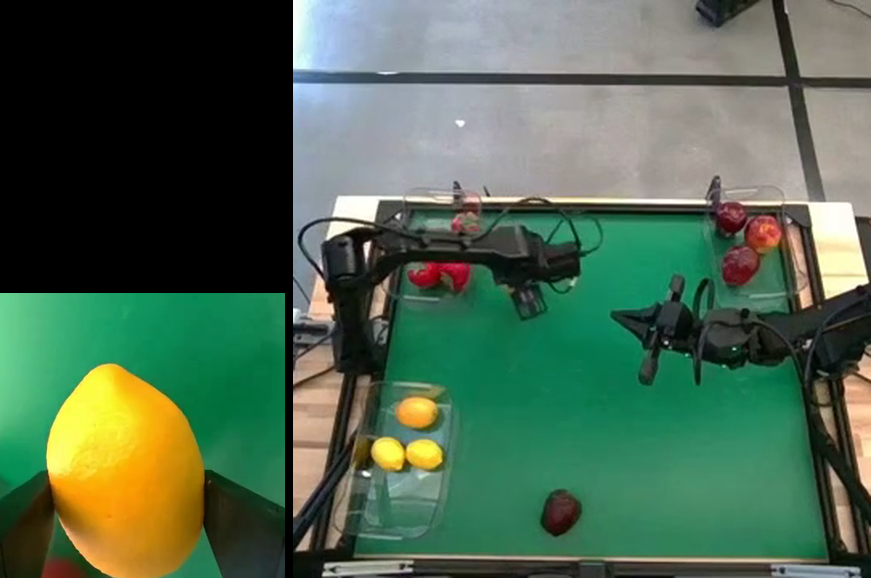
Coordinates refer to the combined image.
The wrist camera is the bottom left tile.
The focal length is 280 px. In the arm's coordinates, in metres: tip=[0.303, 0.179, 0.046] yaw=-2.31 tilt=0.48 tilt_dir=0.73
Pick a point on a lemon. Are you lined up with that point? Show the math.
Lemon: at (125, 471)
Going straight down, the gripper lands at: (128, 485)
Gap right in the image: about 0.009 m
Gap up in the image: about 0.016 m
Image right, in the arm's axes = (cos(yaw), sin(yaw)) = (cos(-2.31), sin(-2.31)) = (-0.674, -0.739)
Image up, in the arm's axes = (-sin(yaw), cos(yaw)) = (0.739, -0.674)
Move = gap right * image right + gap up * image up = 0.009 * (-0.674, -0.739) + 0.016 * (0.739, -0.674) = (0.006, -0.017) m
New position = tip + move = (0.303, 0.179) + (0.006, -0.017) = (0.309, 0.162) m
Length of the move = sqrt(0.006^2 + (-0.017)^2) = 0.018 m
Lined up (within 0.02 m)? 0.018 < 0.02, so yes
